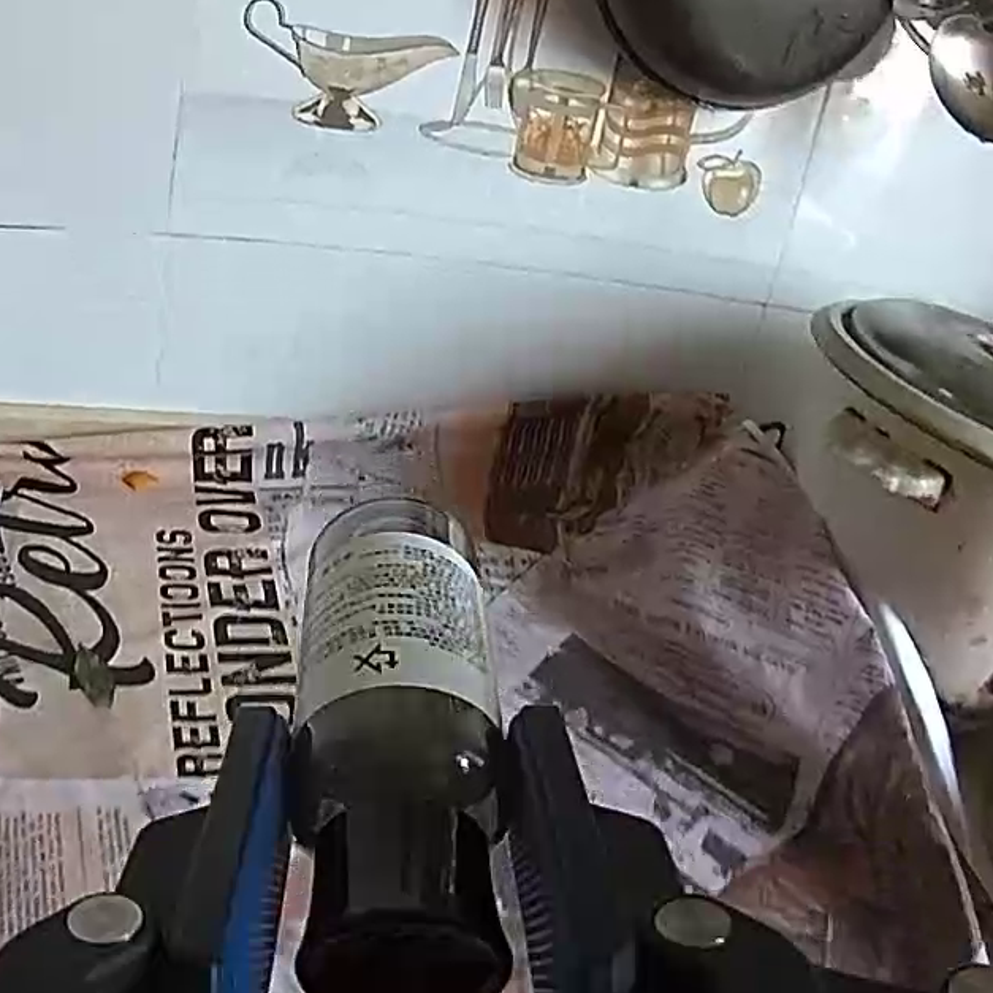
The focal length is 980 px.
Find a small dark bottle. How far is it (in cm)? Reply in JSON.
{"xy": [396, 691], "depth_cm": 11.5}
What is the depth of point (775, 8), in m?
0.496
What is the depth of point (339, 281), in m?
0.617
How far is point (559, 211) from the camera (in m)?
0.616
